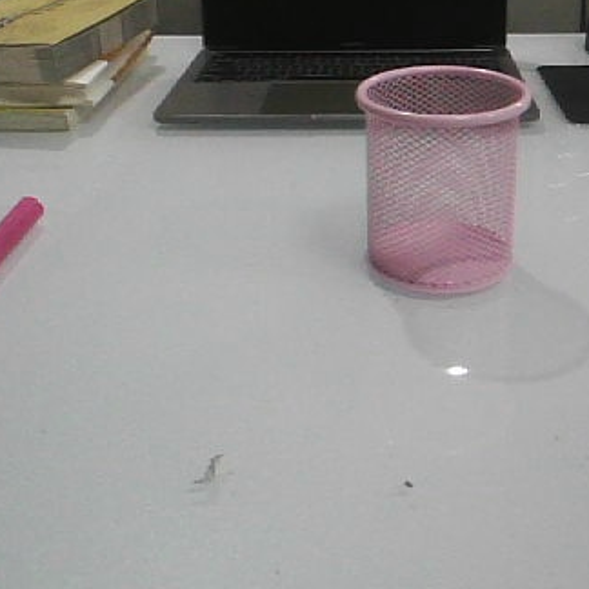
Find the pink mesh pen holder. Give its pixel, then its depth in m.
(442, 140), 0.427 m
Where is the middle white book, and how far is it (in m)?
(88, 86), 0.705 m
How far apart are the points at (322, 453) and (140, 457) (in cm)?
7.2
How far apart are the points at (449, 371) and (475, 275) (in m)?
0.070
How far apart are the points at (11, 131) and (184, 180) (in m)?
0.178
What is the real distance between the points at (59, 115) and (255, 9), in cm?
25.4
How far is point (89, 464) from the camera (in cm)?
35.2
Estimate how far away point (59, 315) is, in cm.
45.3
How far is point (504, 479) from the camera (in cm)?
34.2
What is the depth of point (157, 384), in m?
0.399
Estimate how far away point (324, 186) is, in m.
0.606
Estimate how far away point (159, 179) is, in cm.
61.5
